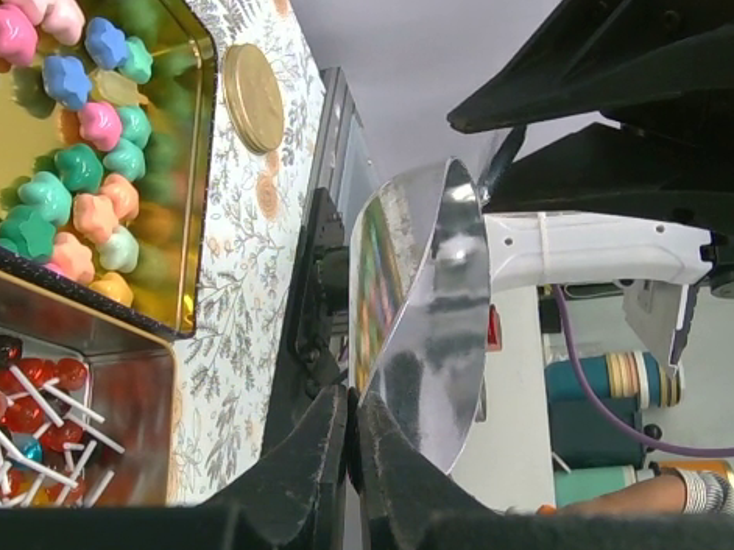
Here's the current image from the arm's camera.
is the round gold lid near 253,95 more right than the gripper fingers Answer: no
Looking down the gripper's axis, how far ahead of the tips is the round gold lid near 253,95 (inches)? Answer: ~14.1 inches
